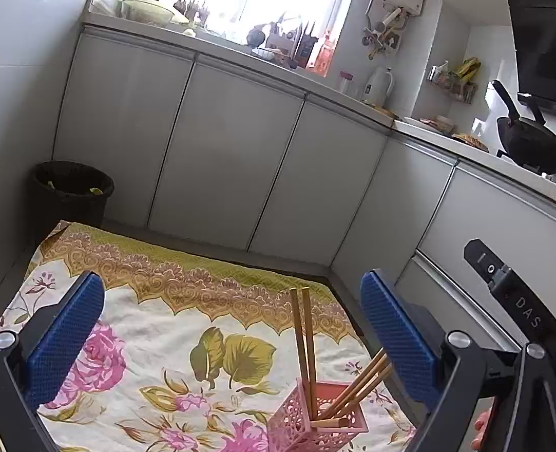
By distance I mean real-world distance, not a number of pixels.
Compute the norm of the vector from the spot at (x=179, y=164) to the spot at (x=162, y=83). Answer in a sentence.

From the spot at (x=179, y=164) to the spot at (x=162, y=83) it is 0.279 m.

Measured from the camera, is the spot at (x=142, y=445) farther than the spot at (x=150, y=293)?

no

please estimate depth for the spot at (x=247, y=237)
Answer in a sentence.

The distance between the lens and the spot at (x=247, y=237) is 1.229 m.

